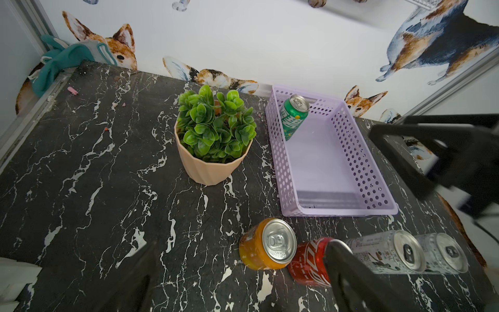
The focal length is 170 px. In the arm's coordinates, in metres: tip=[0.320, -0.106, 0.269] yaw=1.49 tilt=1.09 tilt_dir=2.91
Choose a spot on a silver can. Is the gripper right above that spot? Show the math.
Silver can: at (390, 252)
Going straight down, the gripper lands at: (200, 270)
Gap right in the image ~ 0.269 m
Gap up in the image ~ 0.019 m
Image right, in the arm's axes = (cos(yaw), sin(yaw)) = (cos(1.49), sin(1.49)) = (0.081, 0.997)
Image up, in the arm's axes = (-sin(yaw), cos(yaw)) = (-0.997, 0.081)
Move = gap right * image right + gap up * image up = 0.269 * (0.081, 0.997) + 0.019 * (-0.997, 0.081) = (0.003, 0.270) m
Target = tip + move = (0.320, -0.106) + (0.003, 0.270) = (0.323, 0.164) m
Length of the move = sqrt(0.003**2 + 0.270**2) = 0.270 m
Lined up (within 0.02 m)? 0.270 >= 0.02, so no
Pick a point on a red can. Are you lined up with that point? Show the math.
Red can: at (305, 267)
Going straight down, the gripper lands at: (200, 270)
Gap right in the image ~ 0.162 m
Gap up in the image ~ 0.003 m
Image right, in the arm's axes = (cos(yaw), sin(yaw)) = (cos(1.49), sin(1.49)) = (0.081, 0.997)
Image up, in the arm's axes = (-sin(yaw), cos(yaw)) = (-0.997, 0.081)
Move = gap right * image right + gap up * image up = 0.162 * (0.081, 0.997) + 0.003 * (-0.997, 0.081) = (0.010, 0.162) m
Target = tip + move = (0.320, -0.106) + (0.010, 0.162) = (0.330, 0.056) m
Length of the move = sqrt(0.010**2 + 0.162**2) = 0.162 m
Lined up (within 0.02 m)? 0.162 >= 0.02, so no
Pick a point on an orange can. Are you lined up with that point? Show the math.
Orange can: at (267, 244)
Going straight down, the gripper lands at: (200, 270)
Gap right in the image ~ 0.079 m
Gap up in the image ~ 0.026 m
Image right, in the arm's axes = (cos(yaw), sin(yaw)) = (cos(1.49), sin(1.49)) = (0.081, 0.997)
Image up, in the arm's axes = (-sin(yaw), cos(yaw)) = (-0.997, 0.081)
Move = gap right * image right + gap up * image up = 0.079 * (0.081, 0.997) + 0.026 * (-0.997, 0.081) = (-0.020, 0.081) m
Target = tip + move = (0.320, -0.106) + (-0.020, 0.081) = (0.300, -0.025) m
Length of the move = sqrt((-0.020)**2 + 0.081**2) = 0.083 m
Lined up (within 0.02 m)? 0.083 >= 0.02, so no
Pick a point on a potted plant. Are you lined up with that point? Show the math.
Potted plant: at (215, 126)
Going straight down, the gripper lands at: (200, 270)
Gap right in the image ~ -0.014 m (as if seen from straight overhead; perspective puts the point's pixel right of the landing spot)
Gap up in the image ~ 0.175 m
Image right, in the arm's axes = (cos(yaw), sin(yaw)) = (cos(1.49), sin(1.49)) = (0.081, 0.997)
Image up, in the arm's axes = (-sin(yaw), cos(yaw)) = (-0.997, 0.081)
Move = gap right * image right + gap up * image up = -0.014 * (0.081, 0.997) + 0.175 * (-0.997, 0.081) = (-0.176, 0.000) m
Target = tip + move = (0.320, -0.106) + (-0.176, 0.000) = (0.144, -0.106) m
Length of the move = sqrt((-0.176)**2 + 0.000**2) = 0.176 m
Lined up (within 0.02 m)? 0.176 >= 0.02, so no
